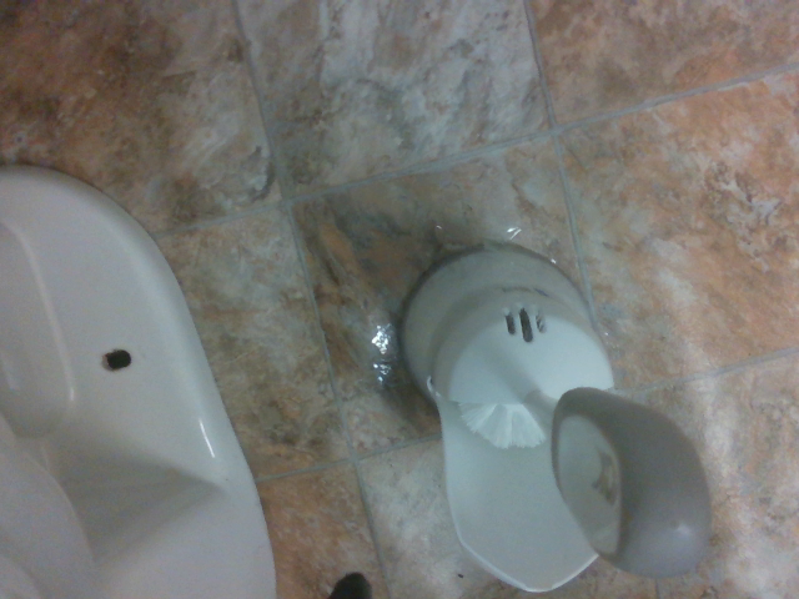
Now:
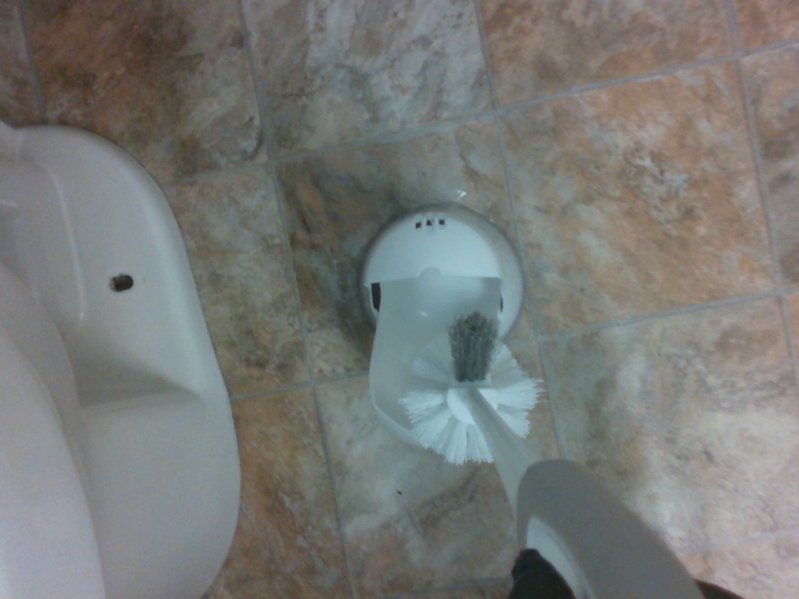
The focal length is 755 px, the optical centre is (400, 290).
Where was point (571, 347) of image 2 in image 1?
[650, 402]
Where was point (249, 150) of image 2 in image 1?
[258, 188]
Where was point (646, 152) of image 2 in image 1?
[730, 175]
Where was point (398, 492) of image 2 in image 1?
[459, 575]
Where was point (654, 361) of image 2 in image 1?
[745, 413]
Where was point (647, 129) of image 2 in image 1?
[731, 147]
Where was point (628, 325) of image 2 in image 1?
[715, 374]
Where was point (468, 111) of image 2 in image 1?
[522, 132]
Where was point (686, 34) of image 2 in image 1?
[776, 32]
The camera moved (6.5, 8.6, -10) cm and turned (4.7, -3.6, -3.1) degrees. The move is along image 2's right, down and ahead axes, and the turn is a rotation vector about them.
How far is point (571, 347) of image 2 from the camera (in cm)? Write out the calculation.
In image 1: (650, 402)
Lens distortion: small
With the camera's turn undone = (650, 402) rotated by (-4.7, 3.6, 3.1) degrees = (700, 485)
Parallax in y = 485 − 347 = 138 px
Pixels from centre = 485 − 290 = 195 px
Depth = (focal length × move down − pixels from centre × move ahead) ÷ parallax = (755 × 8.6 − 195 × (-10)) ÷ 138 = (6493 − (-1950)) ÷ 138 = 8443 ÷ 138 = 61.2 cm
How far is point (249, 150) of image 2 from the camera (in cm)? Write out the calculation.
In image 1: (258, 188)
Lens distortion: small
With the camera's turn undone = (258, 188) rotated by (-4.7, 3.6, 3.1) degrees = (311, 245)
Parallax in y = 245 − 150 = 95 px
Pixels from centre = 245 − 290 = -45 px
Depth = (focal length × move down − pixels from centre × move ahead) ÷ parallax = (755 × 8.6 − (-45) × (-10)) ÷ 95 = (6493 − 450) ÷ 95 = 6043 ÷ 95 = 63.6 cm
